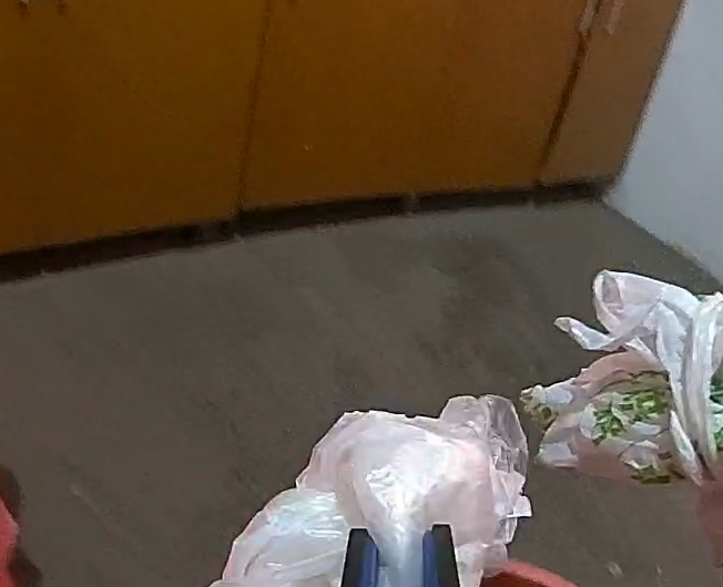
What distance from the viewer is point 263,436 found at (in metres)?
0.93

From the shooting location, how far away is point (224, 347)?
106.8 cm

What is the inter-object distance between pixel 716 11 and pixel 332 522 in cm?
188.6

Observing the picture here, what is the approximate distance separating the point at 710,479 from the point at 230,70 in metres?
1.07

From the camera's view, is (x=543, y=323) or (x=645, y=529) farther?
(x=543, y=323)

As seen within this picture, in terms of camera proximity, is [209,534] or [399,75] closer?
[209,534]

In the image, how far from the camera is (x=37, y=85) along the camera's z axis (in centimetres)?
93.6

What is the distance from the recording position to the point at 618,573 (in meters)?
0.82

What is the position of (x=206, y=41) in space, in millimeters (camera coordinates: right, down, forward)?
(-256, -420, 1057)

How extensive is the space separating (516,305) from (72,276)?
0.85 metres

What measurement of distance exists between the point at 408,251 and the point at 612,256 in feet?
1.87

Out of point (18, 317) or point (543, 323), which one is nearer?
point (18, 317)

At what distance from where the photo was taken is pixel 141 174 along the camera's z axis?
1.13m

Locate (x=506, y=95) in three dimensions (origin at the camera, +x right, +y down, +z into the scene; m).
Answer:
(0.319, -0.452, 1.476)

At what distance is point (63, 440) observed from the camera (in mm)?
848

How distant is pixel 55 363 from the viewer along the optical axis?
96.5 centimetres

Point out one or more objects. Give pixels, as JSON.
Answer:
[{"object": "clear plastic bag", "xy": [383, 477]}]

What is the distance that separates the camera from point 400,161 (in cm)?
143.7
